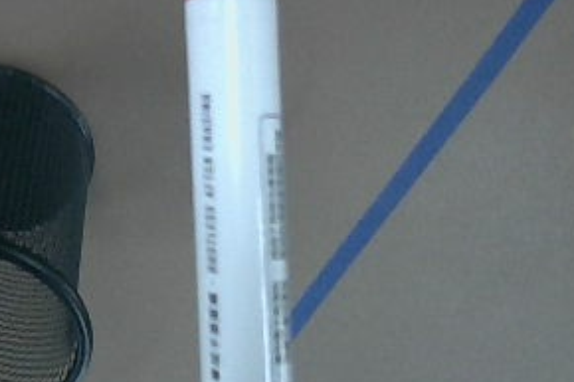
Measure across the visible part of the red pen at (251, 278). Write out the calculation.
Actual size ≈ 1.3 cm
Edges: (199, 281), (288, 277)
Size in pixels = √((288 - 199)² + (281 - 277)²) = 89 px
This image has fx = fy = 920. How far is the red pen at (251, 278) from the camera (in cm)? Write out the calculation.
Distance from the camera = focal length × actual size / size in pixels = 920 × 1.3 / 89 = 13.4 cm
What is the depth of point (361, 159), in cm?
36.8
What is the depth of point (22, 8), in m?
0.323
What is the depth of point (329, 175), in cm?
37.2
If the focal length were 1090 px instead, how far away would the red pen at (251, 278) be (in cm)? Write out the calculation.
Distance from the camera = focal length × actual size / size in pixels = 1090 × 1.3 / 89 = 15.9 cm
